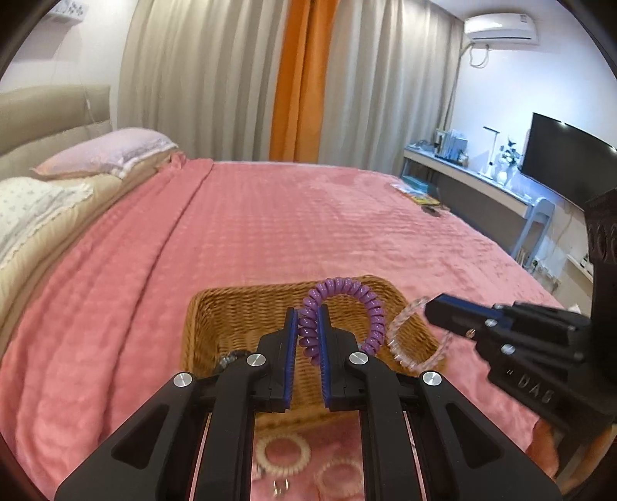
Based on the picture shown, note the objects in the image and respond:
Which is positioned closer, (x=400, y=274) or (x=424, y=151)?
(x=400, y=274)

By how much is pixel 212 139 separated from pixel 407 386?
6.504 feet

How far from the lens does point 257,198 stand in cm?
75.0

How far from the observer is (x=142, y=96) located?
4.065 ft

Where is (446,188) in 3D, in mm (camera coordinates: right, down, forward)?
(1311, -637, 1912)

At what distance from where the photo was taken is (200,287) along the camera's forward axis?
0.369 meters

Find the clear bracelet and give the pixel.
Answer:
[401, 328]

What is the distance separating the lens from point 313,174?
114.5cm

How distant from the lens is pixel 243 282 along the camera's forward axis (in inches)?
15.48

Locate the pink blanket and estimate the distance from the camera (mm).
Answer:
[270,231], 565 mm

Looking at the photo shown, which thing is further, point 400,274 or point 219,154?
point 219,154

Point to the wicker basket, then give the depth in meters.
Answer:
(216,308), 0.290 meters

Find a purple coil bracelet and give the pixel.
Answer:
[348,290]

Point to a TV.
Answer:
(571, 162)

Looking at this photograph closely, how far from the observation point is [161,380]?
21.8 centimetres

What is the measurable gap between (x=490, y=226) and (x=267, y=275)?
1779 millimetres

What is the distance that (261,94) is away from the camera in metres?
1.507

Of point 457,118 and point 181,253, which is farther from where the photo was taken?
point 457,118

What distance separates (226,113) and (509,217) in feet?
7.239

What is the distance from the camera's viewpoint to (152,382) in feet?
0.693

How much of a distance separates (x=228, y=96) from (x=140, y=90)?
2.618 feet

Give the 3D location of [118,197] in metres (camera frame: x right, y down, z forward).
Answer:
(-0.572, -0.176, 0.533)
